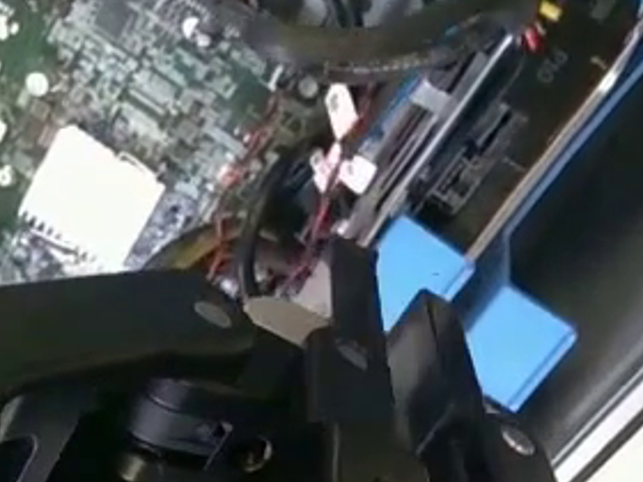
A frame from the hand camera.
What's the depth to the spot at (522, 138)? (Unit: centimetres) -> 20.2 centimetres
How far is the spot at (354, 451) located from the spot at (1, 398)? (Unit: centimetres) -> 3.6 centimetres
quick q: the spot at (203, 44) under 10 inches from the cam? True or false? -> false
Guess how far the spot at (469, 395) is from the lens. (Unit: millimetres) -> 128 millimetres
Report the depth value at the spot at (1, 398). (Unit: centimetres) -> 8.2 centimetres
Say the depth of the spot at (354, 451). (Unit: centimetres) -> 9.4 centimetres
